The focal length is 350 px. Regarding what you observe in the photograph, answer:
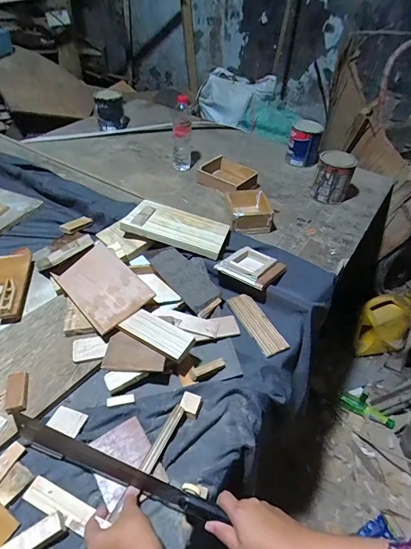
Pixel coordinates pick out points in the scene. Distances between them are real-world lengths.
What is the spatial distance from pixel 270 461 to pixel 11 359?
0.95 meters

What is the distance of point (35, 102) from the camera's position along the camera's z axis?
187.7 centimetres

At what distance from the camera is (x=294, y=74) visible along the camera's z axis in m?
2.20

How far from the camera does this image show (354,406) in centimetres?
130.9

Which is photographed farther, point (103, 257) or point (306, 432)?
point (306, 432)

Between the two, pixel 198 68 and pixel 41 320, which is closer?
pixel 41 320

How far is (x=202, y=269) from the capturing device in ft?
2.54

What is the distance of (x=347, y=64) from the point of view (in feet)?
4.81

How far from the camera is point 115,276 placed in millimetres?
699

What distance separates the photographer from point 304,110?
241.5 cm

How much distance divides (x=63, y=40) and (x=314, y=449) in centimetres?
275.3

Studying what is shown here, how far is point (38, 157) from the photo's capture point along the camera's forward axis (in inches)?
47.61

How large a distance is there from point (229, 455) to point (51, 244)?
0.64 metres

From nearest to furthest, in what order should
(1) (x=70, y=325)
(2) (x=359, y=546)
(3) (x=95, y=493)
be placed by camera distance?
(2) (x=359, y=546) < (3) (x=95, y=493) < (1) (x=70, y=325)

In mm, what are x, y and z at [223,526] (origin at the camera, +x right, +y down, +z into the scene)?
(22, 307, 422)

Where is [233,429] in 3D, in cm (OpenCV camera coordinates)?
(4.6, 25.3, 56.5)

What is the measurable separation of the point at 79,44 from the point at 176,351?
262.4 centimetres

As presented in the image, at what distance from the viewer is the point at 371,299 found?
1.41 m

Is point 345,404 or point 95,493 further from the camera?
point 345,404

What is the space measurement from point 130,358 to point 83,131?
1.18 m

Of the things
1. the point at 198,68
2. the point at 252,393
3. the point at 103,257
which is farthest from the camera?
the point at 198,68

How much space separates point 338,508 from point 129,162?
137.5cm

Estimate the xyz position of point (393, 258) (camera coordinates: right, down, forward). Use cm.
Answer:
(72.8, -6.4, 133.8)
